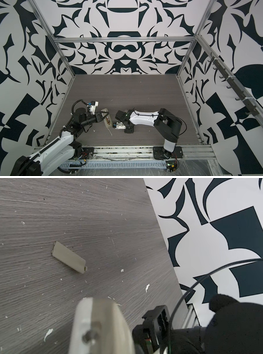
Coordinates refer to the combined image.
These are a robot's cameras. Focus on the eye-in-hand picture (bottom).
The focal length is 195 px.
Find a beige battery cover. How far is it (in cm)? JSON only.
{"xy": [68, 260], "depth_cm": 28.3}
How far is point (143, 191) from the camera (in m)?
0.708
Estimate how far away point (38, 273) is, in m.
0.238
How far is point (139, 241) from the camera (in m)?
0.531
